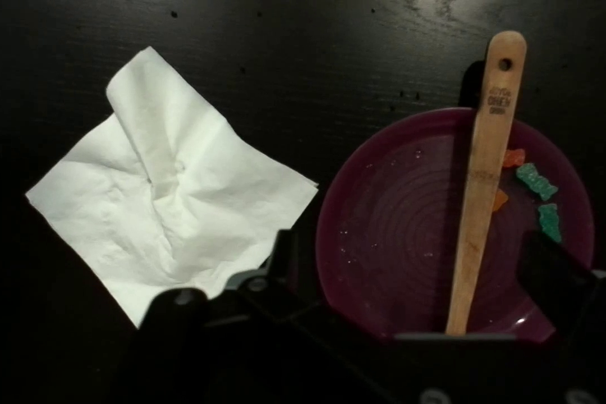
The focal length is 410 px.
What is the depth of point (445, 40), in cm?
27.8
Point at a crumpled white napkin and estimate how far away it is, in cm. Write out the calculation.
Pixel: (185, 190)
Edge pixels: (99, 278), (227, 122)
Span in the image = sqrt((227 - 99)^2 + (278 - 122)^2) = 202 px
True span ≈ 15.4 cm
Distance = focal length * true span / span in the image = 410 * 15.4 / 202 = 31.3 cm
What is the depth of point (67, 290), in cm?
31.9
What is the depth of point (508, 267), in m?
0.300
